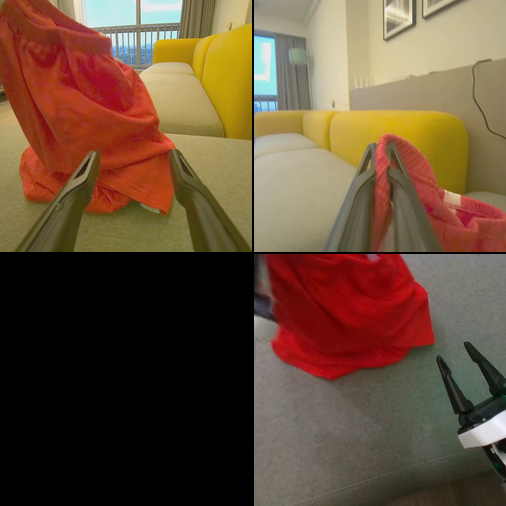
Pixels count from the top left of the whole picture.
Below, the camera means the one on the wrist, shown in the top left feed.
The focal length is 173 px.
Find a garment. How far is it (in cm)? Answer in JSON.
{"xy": [75, 101], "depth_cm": 19.8}
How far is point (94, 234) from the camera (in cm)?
21.2
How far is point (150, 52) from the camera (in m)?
3.734
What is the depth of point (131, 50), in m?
3.817
